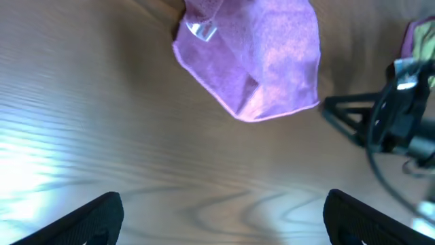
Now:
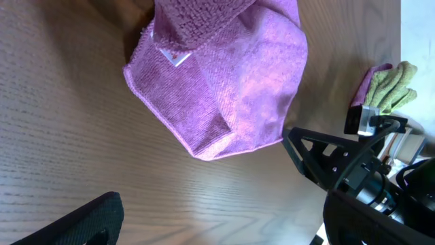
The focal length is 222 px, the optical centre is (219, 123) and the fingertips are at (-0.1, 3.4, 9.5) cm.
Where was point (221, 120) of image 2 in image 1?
[251, 80]
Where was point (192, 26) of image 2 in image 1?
[207, 1]
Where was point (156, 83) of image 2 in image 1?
[197, 59]
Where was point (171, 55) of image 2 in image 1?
[202, 35]
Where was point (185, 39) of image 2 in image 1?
[204, 11]
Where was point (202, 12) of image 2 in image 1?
out of view
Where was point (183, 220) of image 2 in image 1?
[241, 183]
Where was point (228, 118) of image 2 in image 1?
[257, 78]
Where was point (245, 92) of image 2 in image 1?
[269, 60]
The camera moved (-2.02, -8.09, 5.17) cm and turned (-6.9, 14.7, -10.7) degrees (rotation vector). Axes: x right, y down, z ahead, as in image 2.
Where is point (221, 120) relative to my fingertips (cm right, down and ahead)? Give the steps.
In image 1: (251, 80)
Lens distortion: small
Without the rotation = (251, 80) rotated by (6.9, -14.7, 10.7) degrees = (204, 54)
Shift in y = 54 − 120 = -66 px
Pixels from centre = 54 − 123 = -69 px
Depth = (focal length × move down − pixels from centre × move ahead) / shift = (222 × (-8.09) − (-69) × 5.17) / (-66) = (-1795.98 − (-356.73)) / (-66) = -1439.25 / (-66) = 21.8 cm
Right of the camera = (x − centre x) × depth / focal length = (221 − 219) × 21.8 / 222 = 0.2 cm
Down from the camera = (y − centre y) × depth / focal length = (120 − 123) × 21.8 / 222 = -0.3 cm
From the fingertips = (right, down, depth) − fingertips = (0.2, -0.3, 21.8) − (-0.1, 3.4, 9.5) = (0.3, -3.7, 12.3) cm
If I closed now, would that point be between the fingertips? no
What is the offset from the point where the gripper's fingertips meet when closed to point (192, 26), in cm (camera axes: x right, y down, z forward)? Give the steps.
In image 1: (207, 1)
Lens distortion: small
Without the rotation = (207, 1) rotated by (6.9, -14.7, 10.7) degrees = (174, -48)
Shift in y = -48 − 26 = -74 px
Pixels from centre = -48 − 123 = -171 px
Depth = (focal length × move down − pixels from centre × move ahead) / shift = (222 × (-8.09) − (-171) × 5.17) / (-74) = (-1795.98 − (-884.07)) / (-74) = -911.91 / (-74) = 12.3 cm
Right of the camera = (x − centre x) × depth / focal length = (192 − 219) × 12.3 / 222 = -1.5 cm
Down from the camera = (y − centre y) × depth / focal length = (26 − 123) × 12.3 / 222 = -5.4 cm
From the fingertips = (right, down, depth) − fingertips = (-1.5, -5.4, 12.3) − (-0.1, 3.4, 9.5) = (-1.4, -8.8, 2.8) cm
If I closed now, would that point be between the fingertips? no
